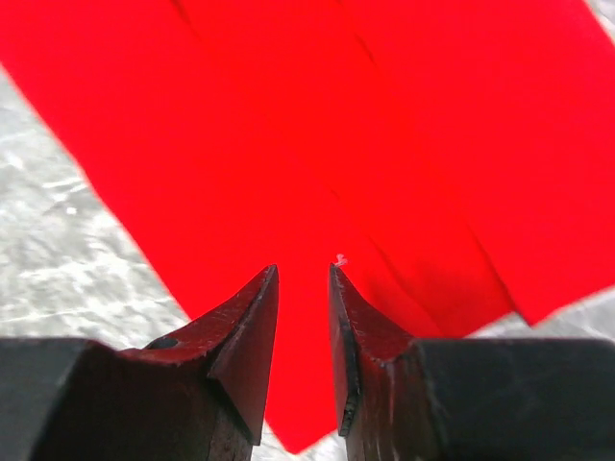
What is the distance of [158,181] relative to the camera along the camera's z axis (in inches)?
8.52

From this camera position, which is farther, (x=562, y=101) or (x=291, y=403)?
(x=291, y=403)

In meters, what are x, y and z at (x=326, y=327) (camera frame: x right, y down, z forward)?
(0.006, 0.057, 0.216)

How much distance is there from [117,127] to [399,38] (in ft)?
0.528

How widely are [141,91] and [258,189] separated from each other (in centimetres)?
8.6

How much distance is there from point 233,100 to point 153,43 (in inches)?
2.13

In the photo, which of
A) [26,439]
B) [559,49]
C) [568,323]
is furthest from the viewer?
[568,323]

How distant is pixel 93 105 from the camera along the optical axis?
0.215 metres

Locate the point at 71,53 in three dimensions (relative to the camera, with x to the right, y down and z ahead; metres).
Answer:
(-0.138, -0.100, 0.212)

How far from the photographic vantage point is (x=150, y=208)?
219 millimetres

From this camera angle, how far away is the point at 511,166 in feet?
0.612

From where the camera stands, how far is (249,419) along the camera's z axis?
0.303ft

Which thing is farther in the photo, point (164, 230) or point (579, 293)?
point (164, 230)

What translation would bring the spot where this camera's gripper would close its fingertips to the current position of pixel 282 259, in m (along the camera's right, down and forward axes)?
(-0.013, -0.001, 0.065)

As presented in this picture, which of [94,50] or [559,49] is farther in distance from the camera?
[94,50]

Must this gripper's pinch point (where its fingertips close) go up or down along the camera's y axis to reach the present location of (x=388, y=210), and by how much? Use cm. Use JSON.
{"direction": "up", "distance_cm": 2.8}

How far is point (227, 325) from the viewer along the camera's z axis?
89mm

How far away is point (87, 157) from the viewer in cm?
22.1

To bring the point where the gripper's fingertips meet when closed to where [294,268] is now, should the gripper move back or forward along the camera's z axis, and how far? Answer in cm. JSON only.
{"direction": "forward", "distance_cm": 6.4}

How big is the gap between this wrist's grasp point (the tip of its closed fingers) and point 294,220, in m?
0.065

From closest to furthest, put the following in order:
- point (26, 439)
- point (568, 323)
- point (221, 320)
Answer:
point (26, 439)
point (221, 320)
point (568, 323)

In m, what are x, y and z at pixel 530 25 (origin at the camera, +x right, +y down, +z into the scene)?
(0.102, -0.096, 0.176)

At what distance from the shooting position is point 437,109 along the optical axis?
0.612 feet

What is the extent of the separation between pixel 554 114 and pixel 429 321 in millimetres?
121

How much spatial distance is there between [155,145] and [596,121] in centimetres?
22.6

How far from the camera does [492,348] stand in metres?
0.034

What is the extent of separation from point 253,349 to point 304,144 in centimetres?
13.2
